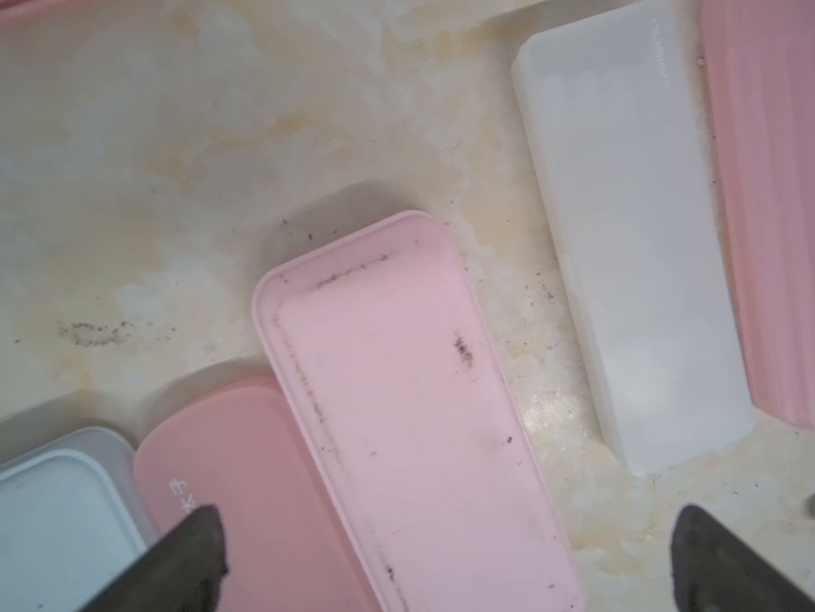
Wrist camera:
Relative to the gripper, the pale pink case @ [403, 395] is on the left.
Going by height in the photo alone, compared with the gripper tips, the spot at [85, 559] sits lower.
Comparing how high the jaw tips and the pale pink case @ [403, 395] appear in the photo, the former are lower.
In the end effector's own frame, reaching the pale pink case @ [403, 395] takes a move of 0.012 m to the left, 0.049 m down and 0.087 m forward.
